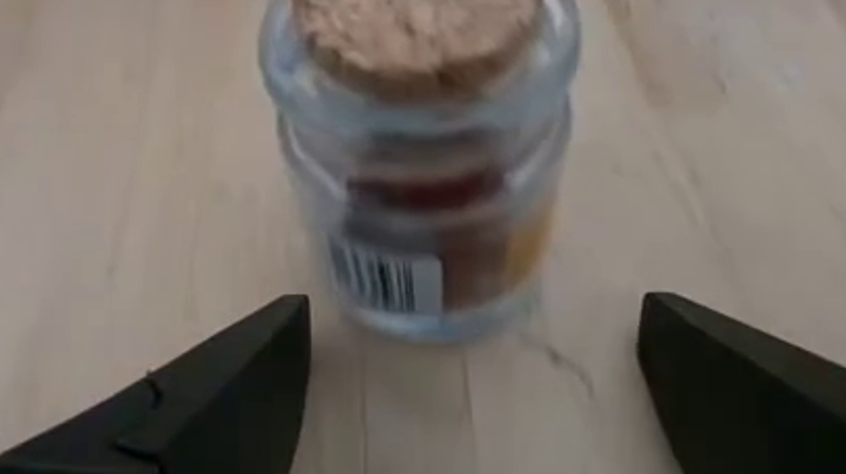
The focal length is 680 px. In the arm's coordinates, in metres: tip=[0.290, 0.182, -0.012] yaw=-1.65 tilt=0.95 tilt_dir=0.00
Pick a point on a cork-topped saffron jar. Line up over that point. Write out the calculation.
Cork-topped saffron jar: at (420, 117)
Where the gripper would land: (474, 317)
Error right in the picture ≈ -0.004 m
Error up in the picture ≈ 0.001 m
Picture right, in the arm's axes = (cos(yaw), sin(yaw)) = (cos(-1.65), sin(-1.65)) = (-0.079, -0.997)
Picture up, in the arm's axes = (-sin(yaw), cos(yaw)) = (0.997, -0.079)
Move = error right × picture right + error up × picture up = -0.004 × (-0.079, -0.997) + 0.001 × (0.997, -0.079) = (0.001, 0.004) m
Target = tip + move = (0.290, 0.182) + (0.001, 0.004) = (0.291, 0.186) m
Length of the move = √(0.001² + 0.004²) = 0.004 m
Already lined up (within 0.02 m)? 0.004 < 0.02, so yes
